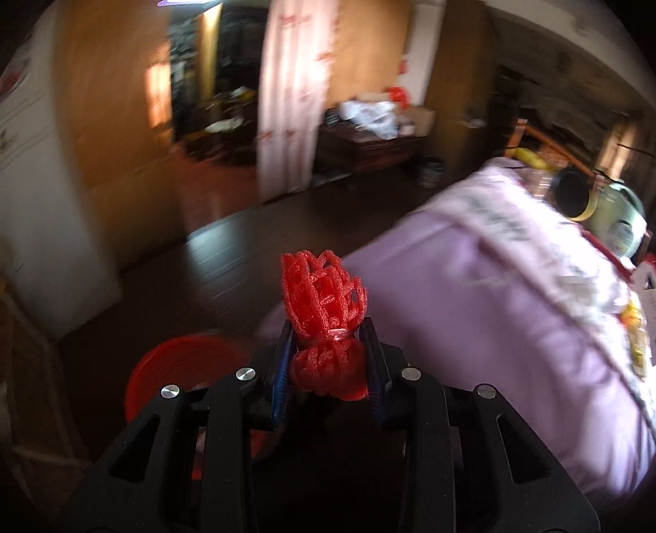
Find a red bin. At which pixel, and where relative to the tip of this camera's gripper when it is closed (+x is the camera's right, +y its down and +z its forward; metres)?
(172, 369), offset (-0.246, 0.134, 0.188)

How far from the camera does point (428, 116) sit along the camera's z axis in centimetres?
189.4

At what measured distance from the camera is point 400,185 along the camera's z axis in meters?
2.074

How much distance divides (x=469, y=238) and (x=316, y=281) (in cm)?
22.0

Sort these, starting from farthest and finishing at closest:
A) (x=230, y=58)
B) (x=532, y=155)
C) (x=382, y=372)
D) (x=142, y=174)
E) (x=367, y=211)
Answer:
1. (x=230, y=58)
2. (x=367, y=211)
3. (x=142, y=174)
4. (x=532, y=155)
5. (x=382, y=372)

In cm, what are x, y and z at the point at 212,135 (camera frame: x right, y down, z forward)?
(-137.5, -150.9, 250.8)

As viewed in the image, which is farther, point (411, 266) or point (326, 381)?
point (411, 266)

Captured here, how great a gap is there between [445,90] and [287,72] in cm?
153.9

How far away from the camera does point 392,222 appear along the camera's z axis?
5.366ft

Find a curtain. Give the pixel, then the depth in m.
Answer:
[291,94], 1.357 m

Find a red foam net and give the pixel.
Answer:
(324,295)

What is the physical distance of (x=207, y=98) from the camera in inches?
99.69

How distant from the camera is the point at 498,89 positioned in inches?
128.21

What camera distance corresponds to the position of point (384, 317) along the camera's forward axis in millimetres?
162

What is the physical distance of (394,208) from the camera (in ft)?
5.813

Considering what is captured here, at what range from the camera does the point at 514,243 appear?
0.850 feet

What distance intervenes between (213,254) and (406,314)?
129.0 centimetres

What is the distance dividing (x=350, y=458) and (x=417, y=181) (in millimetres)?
2214

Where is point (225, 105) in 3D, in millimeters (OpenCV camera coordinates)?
(-1243, -1893, 2430)

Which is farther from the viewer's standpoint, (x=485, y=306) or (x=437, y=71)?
(x=437, y=71)
